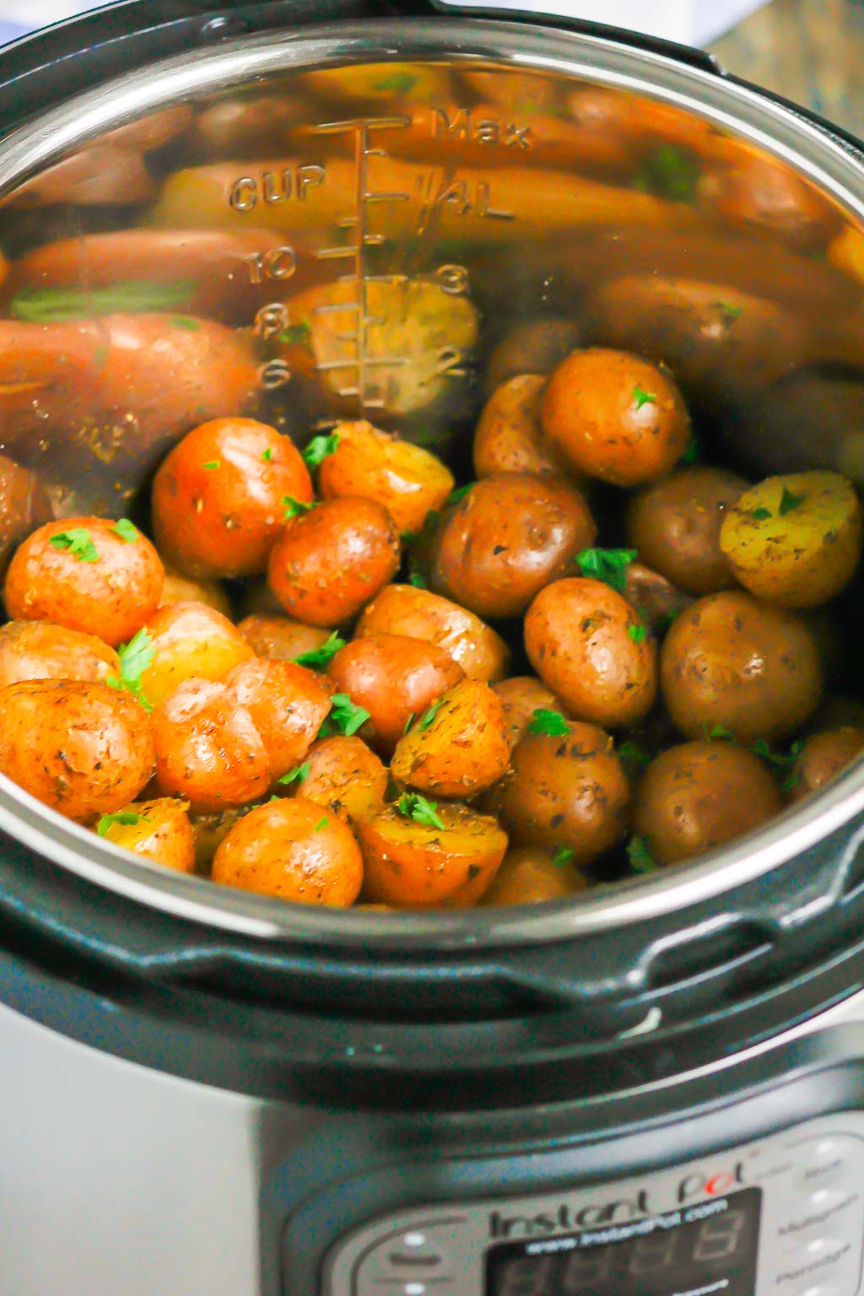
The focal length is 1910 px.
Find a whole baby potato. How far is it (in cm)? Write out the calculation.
Position in the image: (510, 542)
Opposite edges: (435, 589), (582, 495)
Apparent size = √((582 − 435)² + (589 − 495)²) = 174 px
Real size ≈ 5.0 cm
Depth = focal length × real size / apparent size = 1910 × 5.0 / 174 = 54.9 cm
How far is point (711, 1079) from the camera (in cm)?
37.5
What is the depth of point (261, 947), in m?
0.373
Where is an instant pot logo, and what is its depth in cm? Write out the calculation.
Position in the image: (614, 1206)
Opposite edges: (490, 1234), (743, 1179)
Apparent size = √((743 − 490)² + (1234 − 1179)²) = 259 px
Real size ≈ 5.2 cm
Depth = focal length × real size / apparent size = 1910 × 5.2 / 259 = 38.3 cm
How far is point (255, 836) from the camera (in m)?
0.444
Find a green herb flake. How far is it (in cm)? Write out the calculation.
Position in the image: (133, 666)
Opposite edges: (130, 692), (142, 629)
Apparent size = √((142 − 130)² + (692 − 629)²) = 64 px
Real size ≈ 1.7 cm
Depth = focal length × real size / apparent size = 1910 × 1.7 / 64 = 50.7 cm
